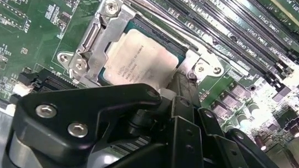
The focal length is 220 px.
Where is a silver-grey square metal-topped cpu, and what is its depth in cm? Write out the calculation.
Position in the image: (137, 58)
Edge pixels: (111, 49), (167, 83)
Apparent span = √((167 - 111)² + (83 - 49)²) = 66 px
Real span ≈ 4.5 cm
Depth = focal length × real span / apparent span = 220 × 4.5 / 66 = 15.0 cm
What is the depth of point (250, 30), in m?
0.144
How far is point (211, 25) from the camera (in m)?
0.142
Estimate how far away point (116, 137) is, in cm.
10.4
